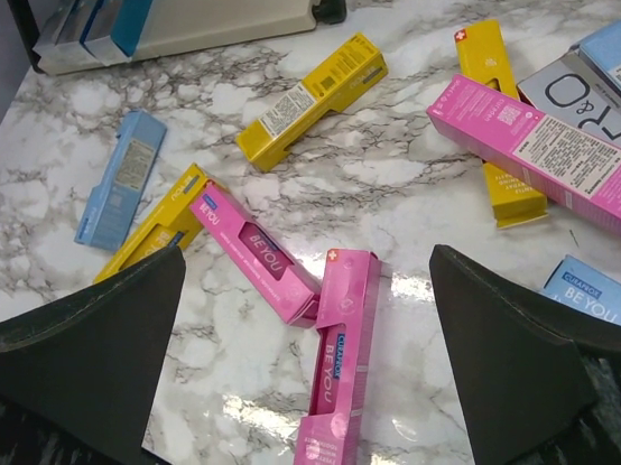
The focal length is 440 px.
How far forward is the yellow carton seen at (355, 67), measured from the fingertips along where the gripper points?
0.269 m
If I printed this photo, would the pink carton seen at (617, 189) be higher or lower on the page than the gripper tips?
Higher
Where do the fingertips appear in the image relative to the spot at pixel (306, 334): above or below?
Above
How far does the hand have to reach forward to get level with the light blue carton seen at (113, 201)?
0.227 m
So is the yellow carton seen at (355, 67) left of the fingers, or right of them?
Right
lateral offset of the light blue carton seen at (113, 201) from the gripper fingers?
Left: 0.220 m
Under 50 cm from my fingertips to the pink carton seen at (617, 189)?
Yes
